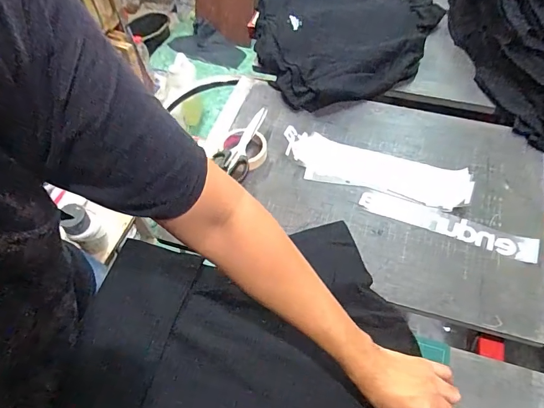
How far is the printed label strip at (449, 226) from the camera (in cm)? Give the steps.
Edges: (360, 199), (539, 254)
Real size ~ 32.8 cm
Size in the image = sqrt((539 - 360)**2 + (254 - 199)**2) = 187 px
Focal length ~ 380 px
Distance = focal length * real size / size in the image = 380 * 32.8 / 187 = 66.7 cm
